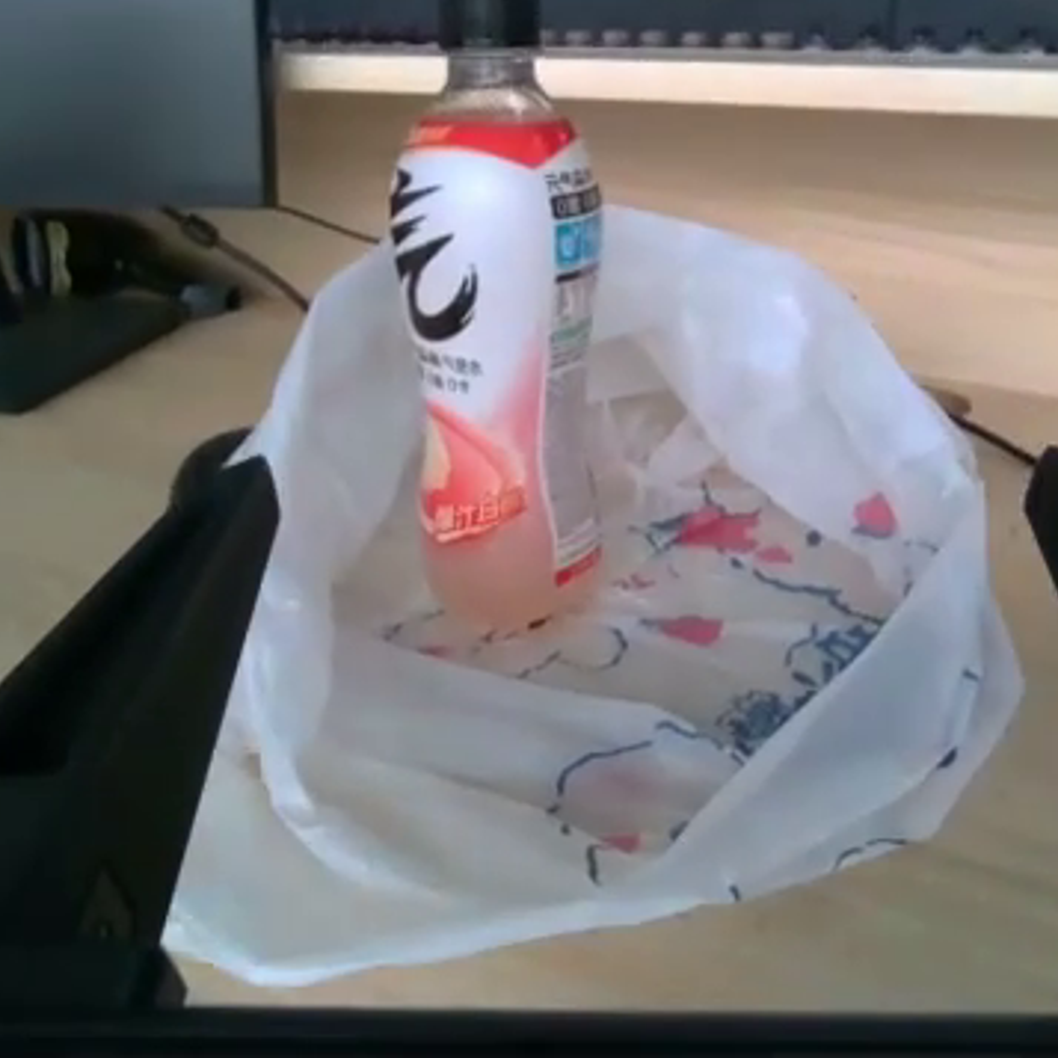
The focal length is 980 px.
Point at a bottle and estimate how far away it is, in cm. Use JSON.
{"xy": [496, 194], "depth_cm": 28.8}
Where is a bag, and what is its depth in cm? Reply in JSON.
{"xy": [635, 763], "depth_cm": 29.7}
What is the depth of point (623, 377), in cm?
46.2
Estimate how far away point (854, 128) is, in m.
0.529
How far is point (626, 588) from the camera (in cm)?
39.4
